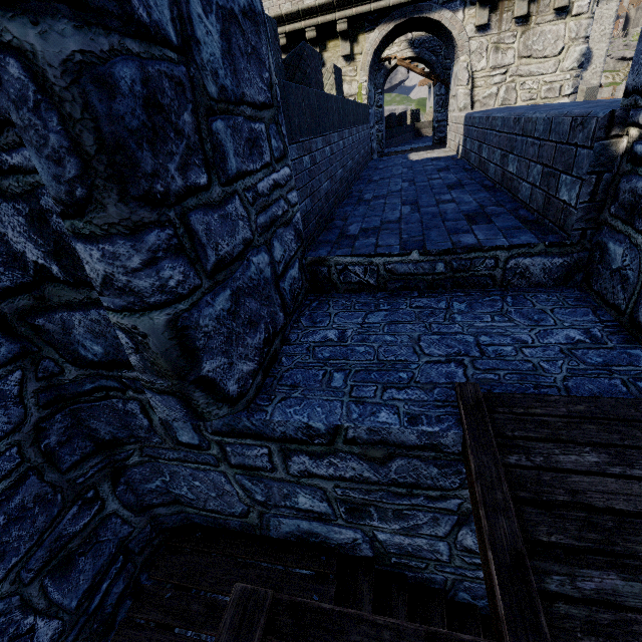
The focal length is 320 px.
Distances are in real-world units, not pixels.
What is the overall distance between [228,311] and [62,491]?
2.17 m

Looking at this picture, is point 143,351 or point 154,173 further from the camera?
point 143,351

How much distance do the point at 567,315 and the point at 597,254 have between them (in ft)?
2.11

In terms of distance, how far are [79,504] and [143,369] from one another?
1.88 meters

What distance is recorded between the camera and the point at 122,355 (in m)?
2.27

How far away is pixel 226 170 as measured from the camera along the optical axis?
81.7 inches

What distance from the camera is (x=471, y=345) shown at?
2.65m

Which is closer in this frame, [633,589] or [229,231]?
[633,589]

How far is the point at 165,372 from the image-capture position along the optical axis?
6.05 ft

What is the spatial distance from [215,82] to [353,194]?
493 centimetres

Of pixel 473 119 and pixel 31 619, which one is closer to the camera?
pixel 31 619

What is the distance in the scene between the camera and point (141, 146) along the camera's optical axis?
55.5 inches

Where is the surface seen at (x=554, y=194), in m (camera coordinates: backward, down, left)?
(-3.29, -1.30, -2.39)

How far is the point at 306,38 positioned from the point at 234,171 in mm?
11631

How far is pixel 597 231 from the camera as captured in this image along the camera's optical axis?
9.44 ft

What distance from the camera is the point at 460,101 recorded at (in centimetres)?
1031

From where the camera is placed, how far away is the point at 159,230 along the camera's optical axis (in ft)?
5.01

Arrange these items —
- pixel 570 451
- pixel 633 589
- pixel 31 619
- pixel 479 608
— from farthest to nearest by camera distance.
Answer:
pixel 479 608 > pixel 31 619 > pixel 570 451 > pixel 633 589

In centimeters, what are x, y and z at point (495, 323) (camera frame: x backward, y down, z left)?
(-286, 2, -155)

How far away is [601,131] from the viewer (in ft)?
8.33

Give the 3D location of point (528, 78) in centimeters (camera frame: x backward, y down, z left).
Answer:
(-983, -742, -634)

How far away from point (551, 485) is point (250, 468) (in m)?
2.11

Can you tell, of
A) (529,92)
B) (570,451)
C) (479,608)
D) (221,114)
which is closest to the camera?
(570,451)
